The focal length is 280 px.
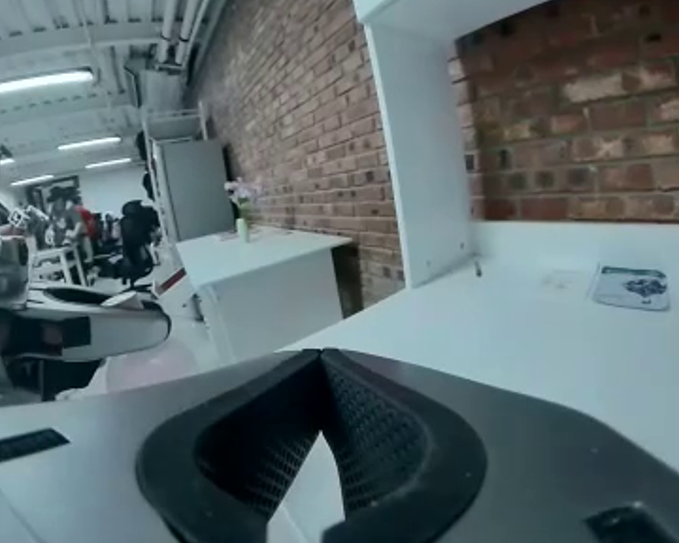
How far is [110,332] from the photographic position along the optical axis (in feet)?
0.52

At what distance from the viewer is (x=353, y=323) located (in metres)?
0.46

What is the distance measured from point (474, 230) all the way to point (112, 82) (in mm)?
4369

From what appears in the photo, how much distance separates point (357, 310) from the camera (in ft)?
4.26

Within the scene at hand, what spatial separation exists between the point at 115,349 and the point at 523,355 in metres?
0.39

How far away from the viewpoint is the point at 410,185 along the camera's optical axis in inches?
19.41

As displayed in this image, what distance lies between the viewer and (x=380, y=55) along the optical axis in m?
0.41

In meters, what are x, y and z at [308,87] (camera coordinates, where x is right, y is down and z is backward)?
(-0.134, -0.782, -1.049)

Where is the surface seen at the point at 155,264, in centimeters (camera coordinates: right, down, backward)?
(-226.0, 0.0, -318.8)

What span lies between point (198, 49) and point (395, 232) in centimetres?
296.9

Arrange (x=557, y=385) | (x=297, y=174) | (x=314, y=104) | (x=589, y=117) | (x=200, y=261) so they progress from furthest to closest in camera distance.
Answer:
1. (x=297, y=174)
2. (x=200, y=261)
3. (x=314, y=104)
4. (x=589, y=117)
5. (x=557, y=385)

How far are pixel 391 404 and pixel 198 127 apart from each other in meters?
3.11

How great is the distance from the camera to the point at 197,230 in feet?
6.98

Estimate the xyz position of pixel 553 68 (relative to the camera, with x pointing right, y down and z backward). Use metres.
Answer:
(0.446, -0.384, -0.404)

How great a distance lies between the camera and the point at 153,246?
3187 millimetres

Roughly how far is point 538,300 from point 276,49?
151.5cm

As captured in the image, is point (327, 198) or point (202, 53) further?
point (202, 53)

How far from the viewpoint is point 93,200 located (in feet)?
10.88

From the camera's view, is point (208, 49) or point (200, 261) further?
point (208, 49)

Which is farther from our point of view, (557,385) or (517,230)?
(517,230)

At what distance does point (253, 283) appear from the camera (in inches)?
37.16

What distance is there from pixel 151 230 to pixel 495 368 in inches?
136.33

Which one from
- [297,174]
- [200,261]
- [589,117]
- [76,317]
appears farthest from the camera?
[297,174]
